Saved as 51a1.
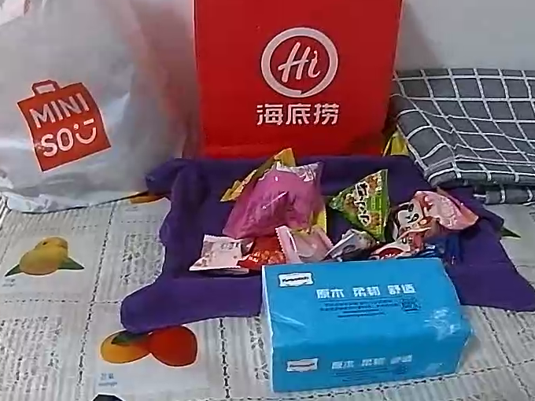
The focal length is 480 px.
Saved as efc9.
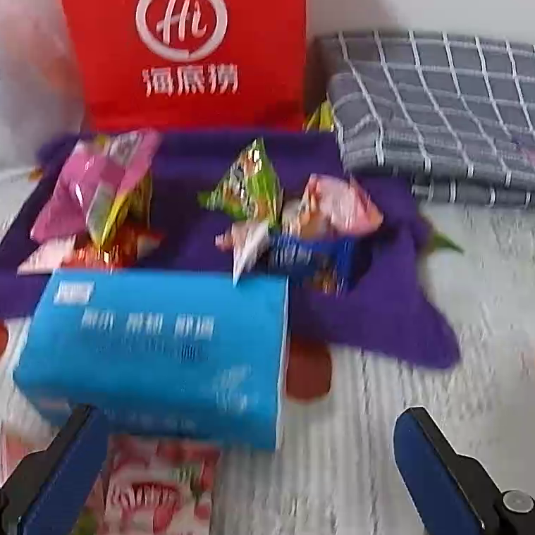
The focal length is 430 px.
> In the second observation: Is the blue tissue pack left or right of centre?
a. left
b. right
a.
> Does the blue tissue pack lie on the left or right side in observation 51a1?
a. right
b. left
a.
